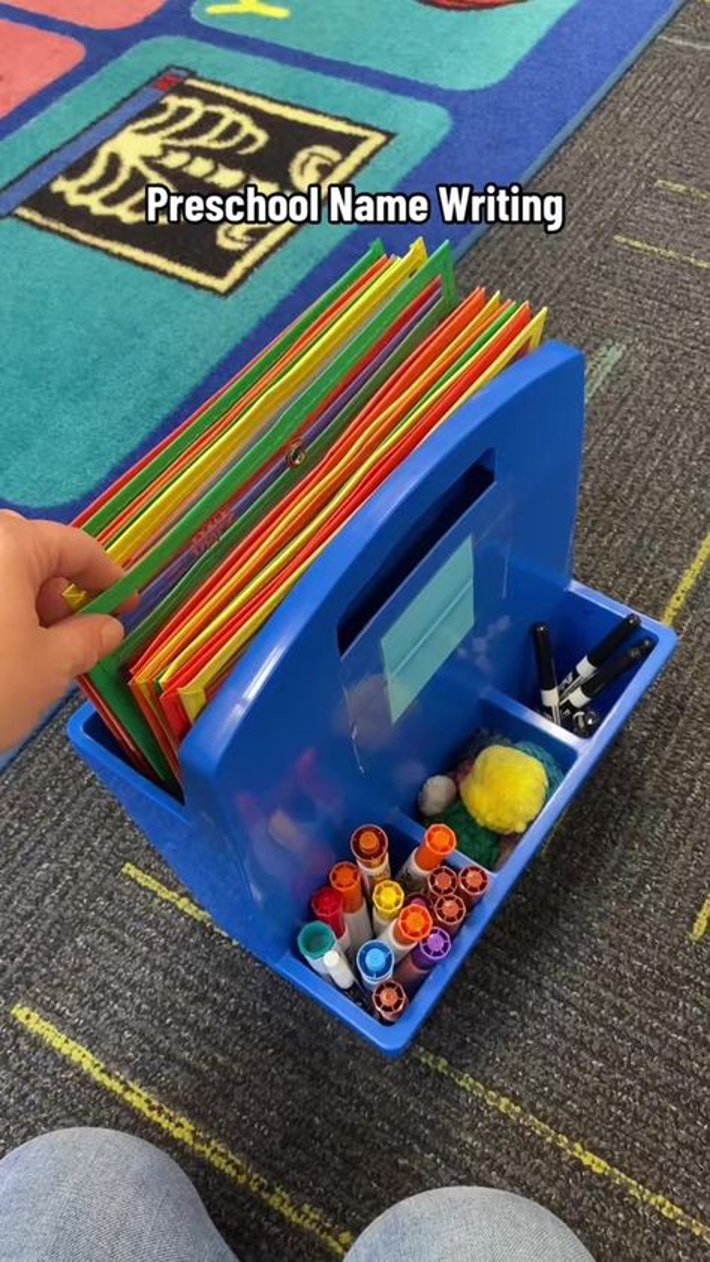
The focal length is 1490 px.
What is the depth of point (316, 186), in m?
1.248
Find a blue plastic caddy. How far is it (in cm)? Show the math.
Pixel: (393, 679)
Endpoints: (219, 925), (578, 355)
Span in the image = sqrt((578 - 219)^2 + (925 - 355)^2) = 674 px
Real span ≈ 31.8 cm
Depth = focal length * real span / span in the image = 1490 * 31.8 / 674 = 70.3 cm
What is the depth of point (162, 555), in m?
0.643
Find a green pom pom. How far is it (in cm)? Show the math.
Pixel: (471, 835)
Endpoints: (445, 810), (496, 862)
Span in the image = sqrt((496 - 445)^2 + (862 - 810)^2) = 73 px
Real span ≈ 4.0 cm
Depth = focal length * real span / span in the image = 1490 * 4.0 / 73 = 81.6 cm
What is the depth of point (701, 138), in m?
1.233
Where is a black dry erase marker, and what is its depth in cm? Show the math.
Pixel: (545, 672)
Endpoints: (539, 622), (553, 721)
Span in the image = sqrt((553 - 539)^2 + (721 - 622)^2) = 100 px
Real span ≈ 5.7 cm
Depth = focal length * real span / span in the image = 1490 * 5.7 / 100 = 84.9 cm
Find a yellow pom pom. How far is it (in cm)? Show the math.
Pixel: (504, 789)
Endpoints: (490, 828), (519, 750)
Span in the image = sqrt((519 - 490)^2 + (828 - 750)^2) = 83 px
Real span ≈ 4.4 cm
Depth = focal length * real span / span in the image = 1490 * 4.4 / 83 = 79.0 cm
